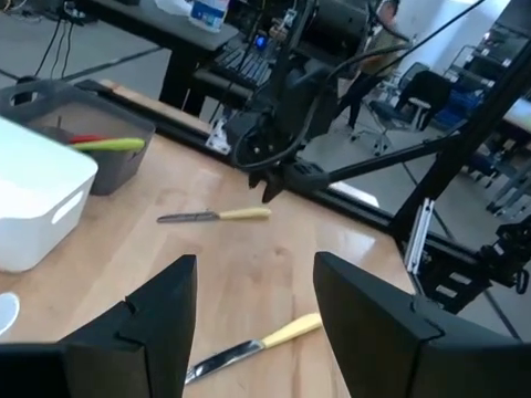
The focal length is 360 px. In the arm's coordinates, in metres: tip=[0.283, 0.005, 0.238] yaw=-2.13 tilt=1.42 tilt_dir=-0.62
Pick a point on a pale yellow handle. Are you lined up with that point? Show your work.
Pale yellow handle: pixel (309, 322)
Going straight down, the gripper lands: below the image
Error right in the image ≈ 0.191 m
Error up in the image ≈ 0.220 m
Image right, in the arm's axes = (cos(yaw), sin(yaw)) = (cos(-2.13), sin(-2.13)) = (-0.531, -0.848)
Image up, in the arm's axes = (-sin(yaw), cos(yaw)) = (0.848, -0.531)
Move = error right × image right + error up × image up = 0.191 × (-0.531, -0.848) + 0.220 × (0.848, -0.531) = (0.085, -0.279) m
New position = tip + move = (0.283, 0.005) + (0.085, -0.279) = (0.368, -0.274) m
Length of the move = √(0.085² + (-0.279)²) = 0.292 m
Lined up (within 0.02 m)? 0.292 ≥ 0.02, so no
